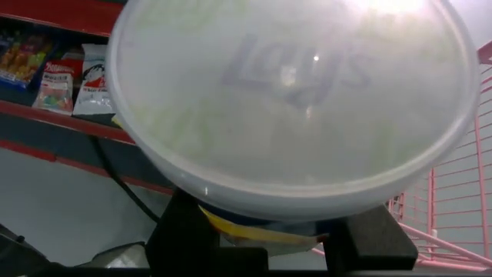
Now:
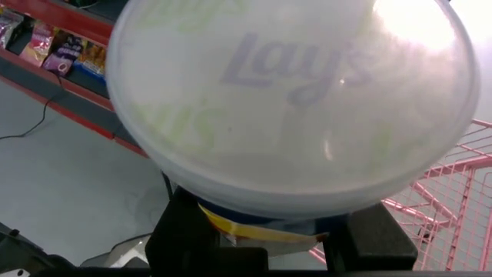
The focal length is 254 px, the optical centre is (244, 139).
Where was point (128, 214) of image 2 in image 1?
[84, 238]
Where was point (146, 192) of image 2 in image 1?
[102, 211]
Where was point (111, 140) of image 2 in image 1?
[53, 162]
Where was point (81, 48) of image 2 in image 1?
out of view
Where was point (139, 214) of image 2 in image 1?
[96, 236]
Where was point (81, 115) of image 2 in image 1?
[17, 140]
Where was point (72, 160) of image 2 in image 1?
[12, 192]
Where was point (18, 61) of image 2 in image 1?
out of view
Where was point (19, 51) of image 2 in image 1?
out of view
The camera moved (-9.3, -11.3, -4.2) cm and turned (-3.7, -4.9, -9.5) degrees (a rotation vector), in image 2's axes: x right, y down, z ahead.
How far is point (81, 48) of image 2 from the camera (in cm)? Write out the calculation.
Same point in image 1: out of view, so can't triangulate
Estimated depth ≈ 90.1 cm
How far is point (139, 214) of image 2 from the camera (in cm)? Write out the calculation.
Same point in image 1: (96, 236)
Lens distortion: small
Corrected for the turn = (96, 236) rotated by (3.7, 4.9, 9.5) degrees = (115, 192)
Parallax in x = 115 - 139 = -24 px
Pixels from centre = 115 - 244 = -129 px
Depth = (focal length × move right - pixels from centre × move ahead) / parallax = (254 × (-9.3) - (-129) × (-4.2)) / (-24) = (-2362.2 - 541.8) / (-24) = -2904 / (-24) = 121.0 cm
